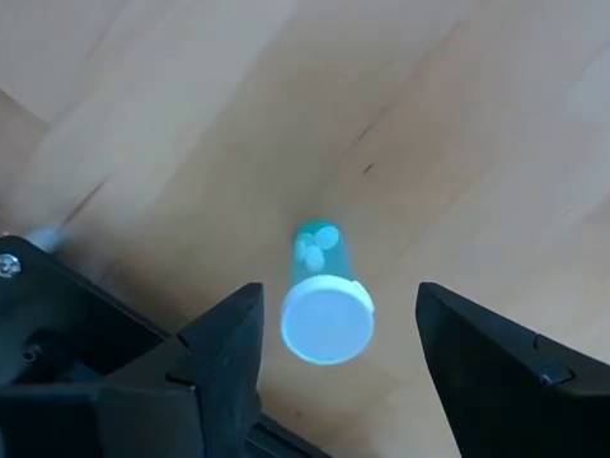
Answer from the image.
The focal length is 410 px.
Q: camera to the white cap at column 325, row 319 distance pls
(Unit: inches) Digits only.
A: 4.6
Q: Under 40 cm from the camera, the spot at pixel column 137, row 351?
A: Yep
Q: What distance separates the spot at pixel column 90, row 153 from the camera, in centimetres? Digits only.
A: 16.1
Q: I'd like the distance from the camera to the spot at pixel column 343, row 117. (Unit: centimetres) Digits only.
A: 15.8
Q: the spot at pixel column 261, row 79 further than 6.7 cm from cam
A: Yep
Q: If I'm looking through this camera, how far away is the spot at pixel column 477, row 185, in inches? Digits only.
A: 6.6
